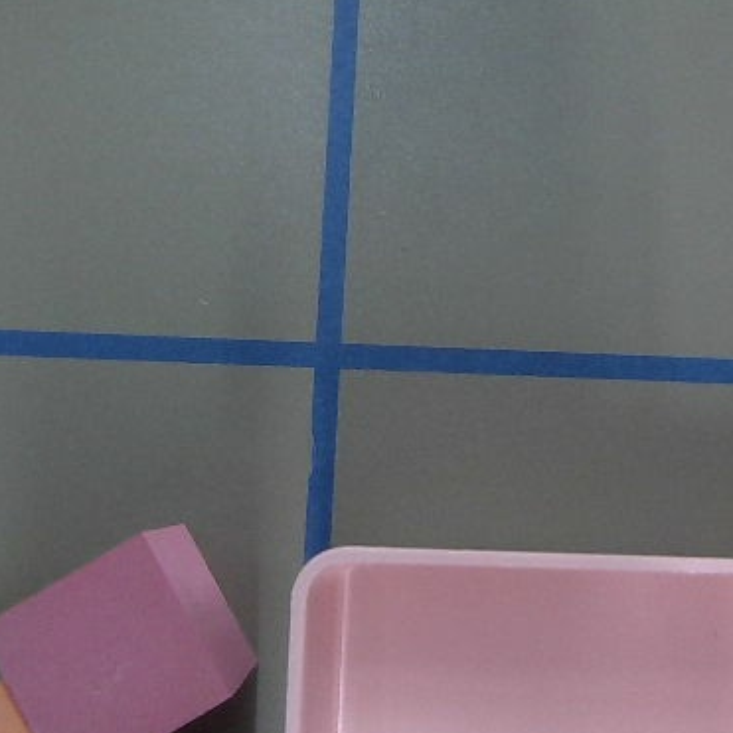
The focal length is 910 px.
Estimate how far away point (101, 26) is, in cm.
37.4
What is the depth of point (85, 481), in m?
0.355
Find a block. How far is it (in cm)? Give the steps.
Location: (131, 645)
Edge pixels: (22, 711), (221, 595)
Apparent size = sqrt((221 - 22)^2 + (711 - 595)^2) = 230 px
Physical size ≈ 7.5 cm
Distance = focal length * physical size / apparent size = 910 * 7.5 / 230 = 29.7 cm
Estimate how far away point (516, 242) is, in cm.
37.1
